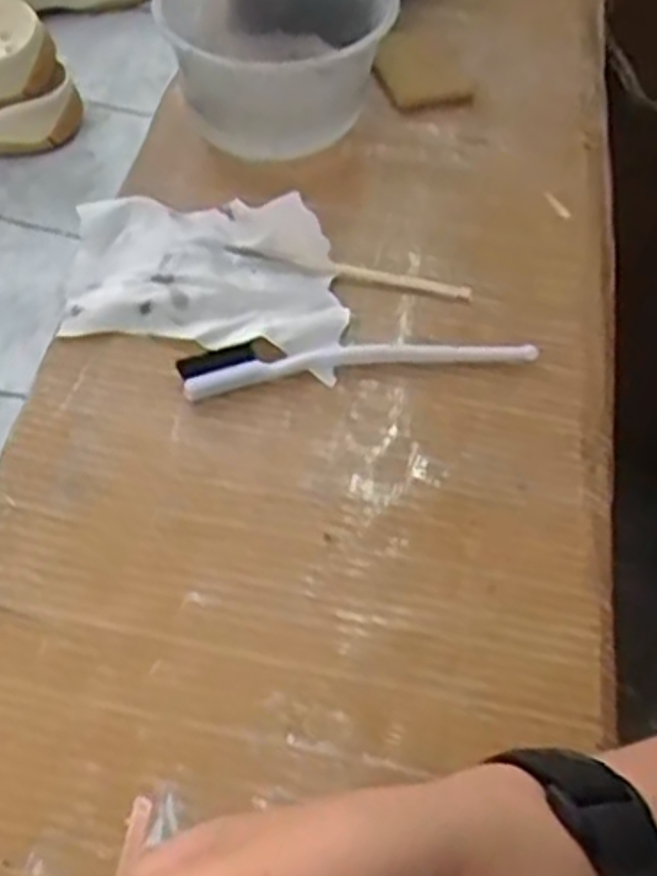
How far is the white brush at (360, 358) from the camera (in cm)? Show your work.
Edge pixels: (183, 387), (535, 346)
Physical span across the view ≈ 17.0 cm
Span in pixels = √((535 - 183)² + (387 - 346)²) = 354 px
Focal length ≈ 1020 px
Distance from the camera = focal length × physical span / span in pixels = 1020 × 17.0 / 354 = 49.0 cm
